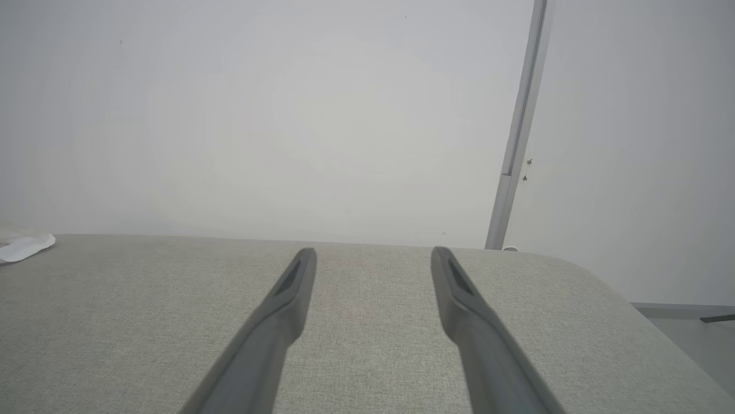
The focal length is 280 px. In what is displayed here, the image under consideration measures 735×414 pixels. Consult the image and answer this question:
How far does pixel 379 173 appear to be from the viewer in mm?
630

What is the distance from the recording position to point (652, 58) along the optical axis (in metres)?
0.581

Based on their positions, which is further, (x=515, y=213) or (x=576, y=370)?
(x=515, y=213)

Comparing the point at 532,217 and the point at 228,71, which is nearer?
the point at 228,71

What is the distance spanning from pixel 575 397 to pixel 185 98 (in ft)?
2.431

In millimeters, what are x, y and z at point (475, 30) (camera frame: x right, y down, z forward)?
(200, -325, 522)

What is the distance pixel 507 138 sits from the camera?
0.594 m

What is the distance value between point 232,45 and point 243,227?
1.274 feet

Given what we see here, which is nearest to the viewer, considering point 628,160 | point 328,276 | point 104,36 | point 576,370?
point 576,370

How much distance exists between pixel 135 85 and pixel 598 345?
0.845m

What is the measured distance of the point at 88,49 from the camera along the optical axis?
0.532 metres

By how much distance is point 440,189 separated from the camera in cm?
63.9

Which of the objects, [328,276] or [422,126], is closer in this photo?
[328,276]

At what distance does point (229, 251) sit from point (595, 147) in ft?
2.635

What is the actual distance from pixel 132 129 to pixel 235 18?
325mm

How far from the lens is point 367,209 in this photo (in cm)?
66.2

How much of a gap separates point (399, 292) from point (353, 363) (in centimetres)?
11.5

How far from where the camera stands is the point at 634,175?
0.674 metres

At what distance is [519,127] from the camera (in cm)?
62.2

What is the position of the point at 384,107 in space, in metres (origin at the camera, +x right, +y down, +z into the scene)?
(0.035, -0.198, 0.576)

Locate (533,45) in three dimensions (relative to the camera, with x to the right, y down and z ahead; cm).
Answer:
(32.3, -31.2, 54.6)

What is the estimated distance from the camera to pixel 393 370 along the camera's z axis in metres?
0.255

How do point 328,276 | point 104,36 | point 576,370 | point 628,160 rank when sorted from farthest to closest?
point 628,160
point 104,36
point 328,276
point 576,370
